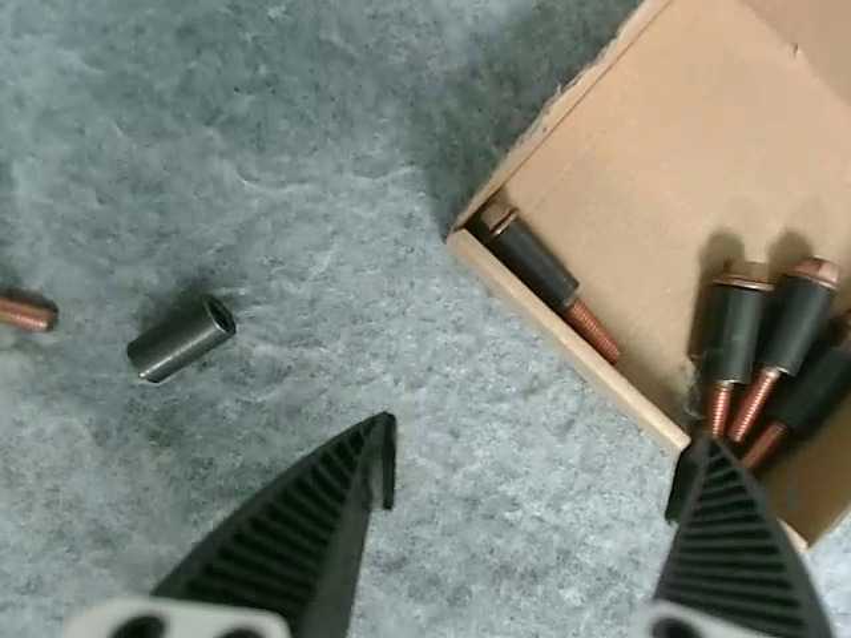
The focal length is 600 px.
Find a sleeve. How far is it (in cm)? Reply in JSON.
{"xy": [181, 339], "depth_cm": 21.1}
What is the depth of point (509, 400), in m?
0.231
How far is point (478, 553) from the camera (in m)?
0.234
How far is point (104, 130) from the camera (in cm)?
21.7
